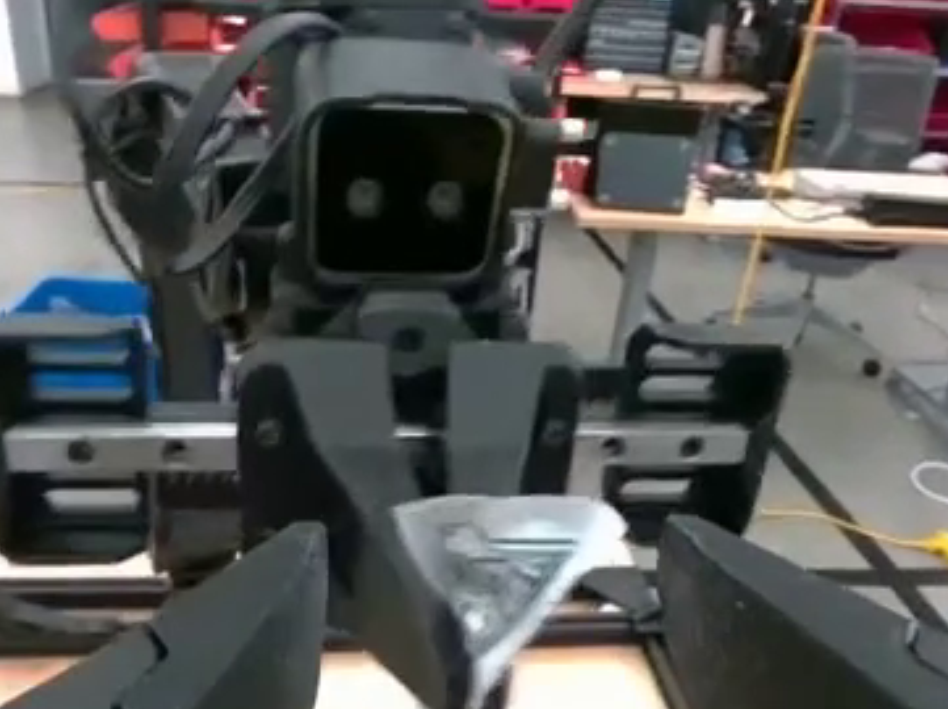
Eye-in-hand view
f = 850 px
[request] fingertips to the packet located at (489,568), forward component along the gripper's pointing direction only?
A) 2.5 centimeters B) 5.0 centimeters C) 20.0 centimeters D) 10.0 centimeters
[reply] A
